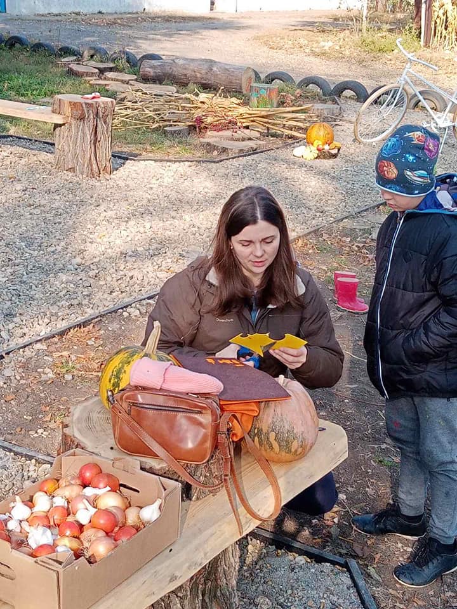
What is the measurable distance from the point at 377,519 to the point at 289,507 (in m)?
0.41

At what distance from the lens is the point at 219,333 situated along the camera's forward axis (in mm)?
2955

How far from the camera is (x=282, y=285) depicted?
2.92 metres

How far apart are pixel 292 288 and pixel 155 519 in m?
1.18

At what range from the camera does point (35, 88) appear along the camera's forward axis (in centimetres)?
1304

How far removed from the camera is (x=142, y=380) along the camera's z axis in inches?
90.0

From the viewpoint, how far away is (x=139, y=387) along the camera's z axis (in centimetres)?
229

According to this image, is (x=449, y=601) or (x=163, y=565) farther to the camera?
(x=449, y=601)

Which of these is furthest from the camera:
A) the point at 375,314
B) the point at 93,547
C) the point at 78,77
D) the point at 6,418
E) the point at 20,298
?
the point at 78,77

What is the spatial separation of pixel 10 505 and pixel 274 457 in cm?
85

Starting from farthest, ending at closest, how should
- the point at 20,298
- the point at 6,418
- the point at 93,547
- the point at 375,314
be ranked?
the point at 20,298 > the point at 6,418 > the point at 375,314 > the point at 93,547

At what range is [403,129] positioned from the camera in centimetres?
303

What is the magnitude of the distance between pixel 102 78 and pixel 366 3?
43.7 feet

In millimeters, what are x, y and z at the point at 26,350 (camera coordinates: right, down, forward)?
(-1275, 291, 4832)

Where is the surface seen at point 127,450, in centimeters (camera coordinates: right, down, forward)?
(-31, 45, 235)

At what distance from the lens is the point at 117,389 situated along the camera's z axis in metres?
2.61

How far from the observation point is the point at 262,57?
65.6 feet

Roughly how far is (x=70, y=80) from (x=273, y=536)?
1204cm

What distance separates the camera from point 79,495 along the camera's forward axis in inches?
84.7

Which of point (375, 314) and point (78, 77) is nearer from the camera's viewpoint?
point (375, 314)

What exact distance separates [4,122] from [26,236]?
4851 mm

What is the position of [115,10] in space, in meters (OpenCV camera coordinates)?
(-4.37, -11.40, 29.61)

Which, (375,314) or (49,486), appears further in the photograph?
(375,314)
